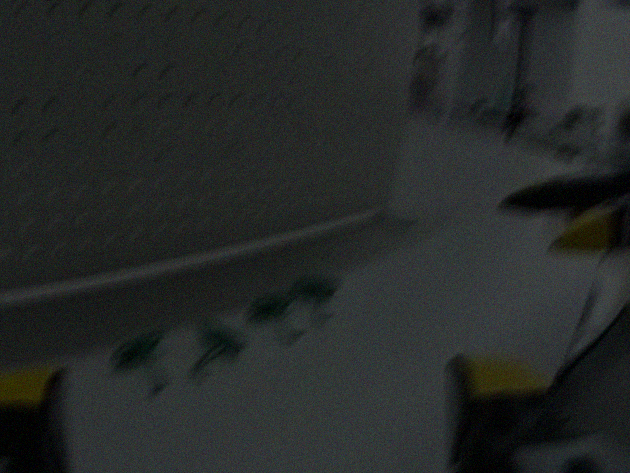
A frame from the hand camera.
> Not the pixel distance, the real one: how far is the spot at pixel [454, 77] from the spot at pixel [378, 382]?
471.2 centimetres
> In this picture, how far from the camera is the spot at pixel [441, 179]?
92.8 centimetres
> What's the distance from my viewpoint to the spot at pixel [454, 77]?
429.5 centimetres
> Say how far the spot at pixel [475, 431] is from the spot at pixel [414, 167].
96.0 centimetres
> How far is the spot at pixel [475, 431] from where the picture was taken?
8.1 centimetres
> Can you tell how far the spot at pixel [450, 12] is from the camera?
373.4 centimetres
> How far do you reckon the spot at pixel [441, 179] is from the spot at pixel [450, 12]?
378.7 centimetres
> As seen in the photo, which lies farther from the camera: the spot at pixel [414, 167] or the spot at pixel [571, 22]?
the spot at pixel [571, 22]
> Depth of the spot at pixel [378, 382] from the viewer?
30.9 centimetres
